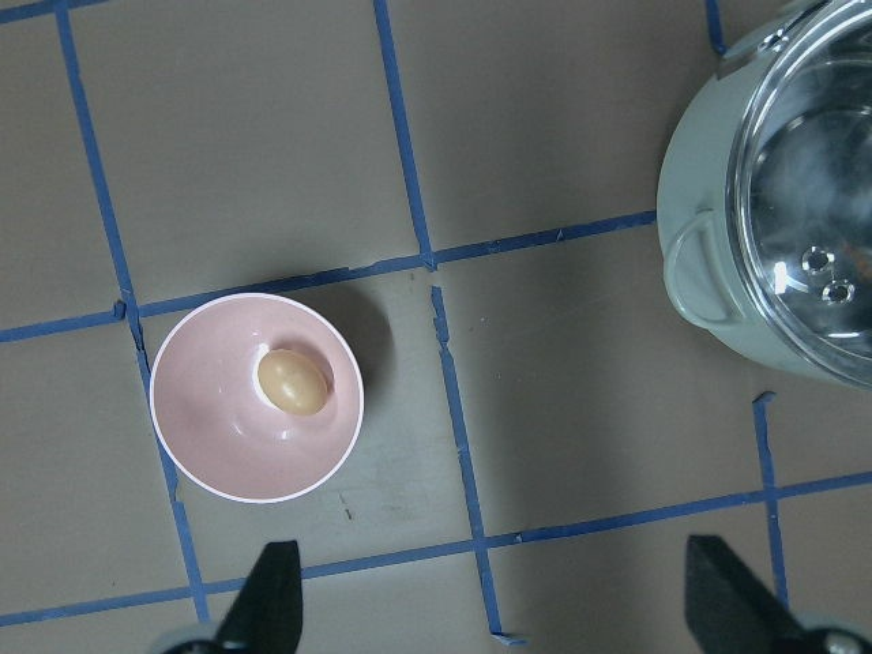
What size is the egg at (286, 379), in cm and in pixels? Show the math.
True size ≈ 5.7 cm
Edge pixels: (258, 365), (326, 399)
Apparent size = √((326 − 258)² + (399 − 365)²) = 76 px
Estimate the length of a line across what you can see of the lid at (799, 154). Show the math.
True size ≈ 17.8 cm
Edge pixels: (799, 33), (799, 352)
Apparent size = 352 − 33 = 319 px
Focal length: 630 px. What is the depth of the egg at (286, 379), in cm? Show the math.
Depth = focal length × true size ÷ apparent size = 630 × 5.7 ÷ 76 = 47.2 cm
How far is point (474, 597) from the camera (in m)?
0.525
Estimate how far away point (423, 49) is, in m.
0.474
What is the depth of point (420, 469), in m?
0.512
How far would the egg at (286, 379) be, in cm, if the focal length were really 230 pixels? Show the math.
Depth = focal length × true size ÷ apparent size = 230 × 5.7 ÷ 76 = 17.2 cm
